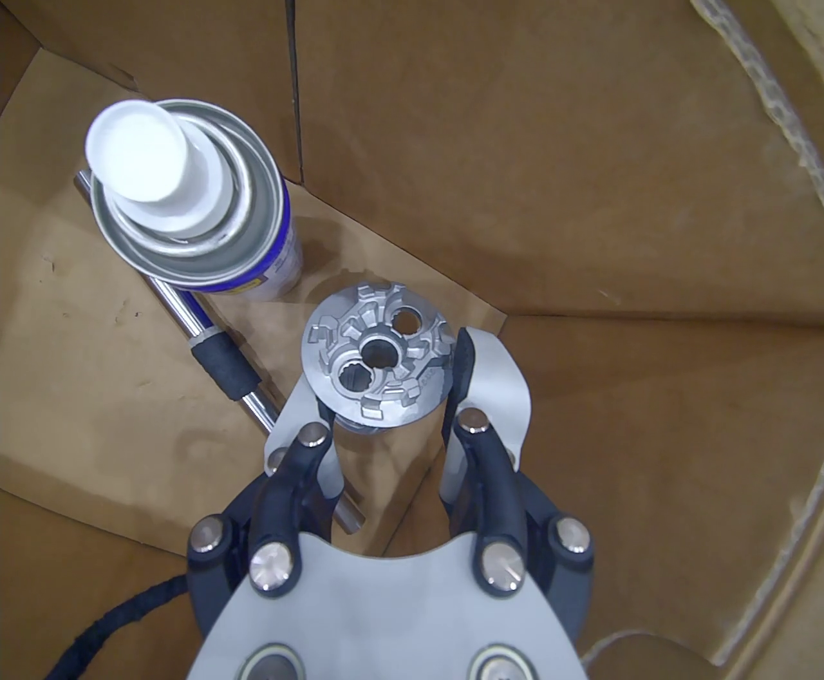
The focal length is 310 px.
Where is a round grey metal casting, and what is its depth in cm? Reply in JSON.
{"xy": [376, 358], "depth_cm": 11.3}
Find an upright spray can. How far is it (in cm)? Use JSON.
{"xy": [192, 212], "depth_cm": 6.4}
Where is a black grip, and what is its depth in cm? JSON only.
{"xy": [223, 365], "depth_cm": 14.8}
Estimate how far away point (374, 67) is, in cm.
6.7
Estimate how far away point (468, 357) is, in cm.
10.3
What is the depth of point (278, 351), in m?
0.168
